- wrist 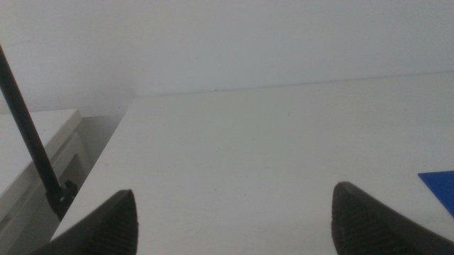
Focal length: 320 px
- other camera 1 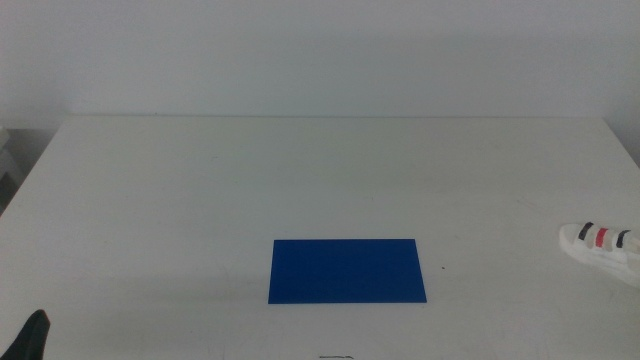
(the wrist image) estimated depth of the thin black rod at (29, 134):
0.42 m
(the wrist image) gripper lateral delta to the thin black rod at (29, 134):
Left by 0.26 m
